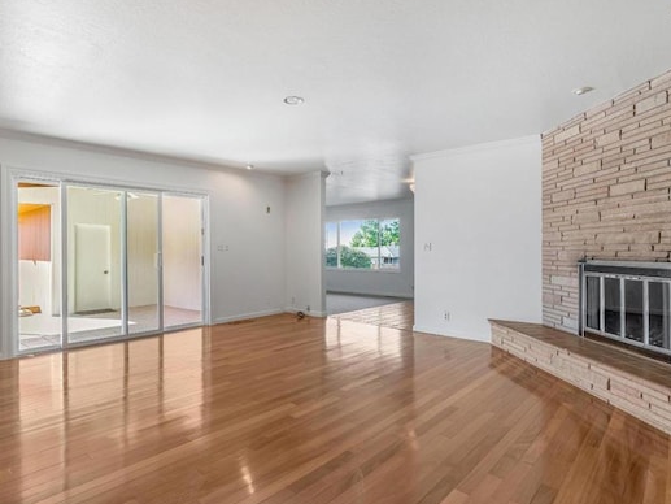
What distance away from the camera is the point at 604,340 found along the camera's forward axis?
3659 millimetres

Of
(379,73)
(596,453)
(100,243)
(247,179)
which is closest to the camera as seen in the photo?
(596,453)

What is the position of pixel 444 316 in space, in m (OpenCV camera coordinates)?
(1.48, 0.87, 5.47)

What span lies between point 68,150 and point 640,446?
6.22 m

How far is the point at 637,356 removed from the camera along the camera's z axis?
320cm

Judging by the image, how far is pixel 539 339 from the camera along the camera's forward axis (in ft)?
12.8

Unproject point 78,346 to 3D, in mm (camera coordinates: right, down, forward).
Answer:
(-3166, 1158, 5077)

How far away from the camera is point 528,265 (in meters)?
4.74

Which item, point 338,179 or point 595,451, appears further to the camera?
point 338,179

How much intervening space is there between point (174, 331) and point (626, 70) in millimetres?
5967

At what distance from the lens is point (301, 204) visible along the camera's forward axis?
24.2 feet

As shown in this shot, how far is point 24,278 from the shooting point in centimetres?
492

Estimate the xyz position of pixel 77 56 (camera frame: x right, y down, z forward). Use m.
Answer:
(-1.73, -1.32, 2.76)

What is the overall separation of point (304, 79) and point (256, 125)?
1.32 meters

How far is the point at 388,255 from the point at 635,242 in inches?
286

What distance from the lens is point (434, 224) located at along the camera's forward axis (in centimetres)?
554

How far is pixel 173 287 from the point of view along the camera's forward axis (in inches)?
244

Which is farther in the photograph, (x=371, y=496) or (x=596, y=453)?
(x=596, y=453)

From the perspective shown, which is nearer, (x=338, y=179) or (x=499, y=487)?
(x=499, y=487)

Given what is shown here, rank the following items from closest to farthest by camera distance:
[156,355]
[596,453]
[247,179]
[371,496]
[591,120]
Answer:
[371,496]
[596,453]
[591,120]
[156,355]
[247,179]

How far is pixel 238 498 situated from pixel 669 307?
10.6 ft

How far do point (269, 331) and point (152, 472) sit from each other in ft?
12.1

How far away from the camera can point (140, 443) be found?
2.51 m
